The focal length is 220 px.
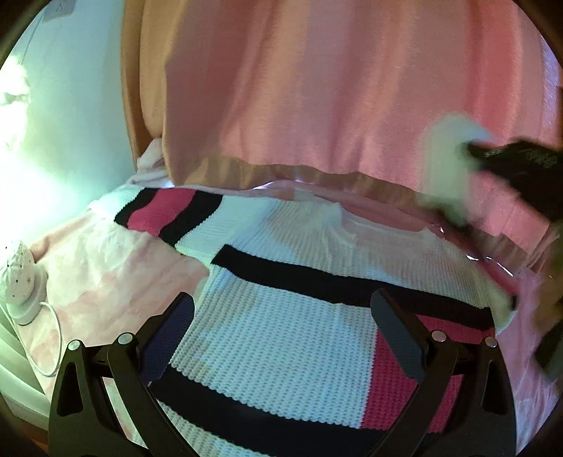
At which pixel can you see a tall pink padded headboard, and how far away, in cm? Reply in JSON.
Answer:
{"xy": [334, 88], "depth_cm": 31.4}

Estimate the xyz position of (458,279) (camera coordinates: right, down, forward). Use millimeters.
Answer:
(321, 90, 287)

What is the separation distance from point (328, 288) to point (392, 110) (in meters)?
0.319

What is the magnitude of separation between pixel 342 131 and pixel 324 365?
377 millimetres

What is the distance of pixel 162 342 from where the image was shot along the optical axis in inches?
2.81

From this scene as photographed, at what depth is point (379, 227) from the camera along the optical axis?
386 mm

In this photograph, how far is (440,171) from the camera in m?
0.323

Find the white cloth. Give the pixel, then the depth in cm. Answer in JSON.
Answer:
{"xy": [443, 169], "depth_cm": 31.7}

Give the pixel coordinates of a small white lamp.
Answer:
(21,281)

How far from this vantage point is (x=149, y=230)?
0.334 m

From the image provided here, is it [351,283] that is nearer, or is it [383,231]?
[351,283]

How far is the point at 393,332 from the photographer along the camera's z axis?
79mm

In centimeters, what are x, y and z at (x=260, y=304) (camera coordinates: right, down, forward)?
(-2.5, 9.2, 25.4)

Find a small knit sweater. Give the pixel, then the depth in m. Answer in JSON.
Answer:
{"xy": [282, 330], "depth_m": 0.228}

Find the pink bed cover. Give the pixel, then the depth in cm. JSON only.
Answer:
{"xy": [106, 274], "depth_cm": 25.6}

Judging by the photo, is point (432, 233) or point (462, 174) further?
point (432, 233)

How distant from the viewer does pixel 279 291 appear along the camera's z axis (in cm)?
27.1

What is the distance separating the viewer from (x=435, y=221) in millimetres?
389

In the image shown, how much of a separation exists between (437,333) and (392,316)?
0.023 m

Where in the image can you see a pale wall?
[70, 105]

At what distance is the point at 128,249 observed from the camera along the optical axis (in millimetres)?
304

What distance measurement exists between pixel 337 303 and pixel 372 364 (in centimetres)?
9.3
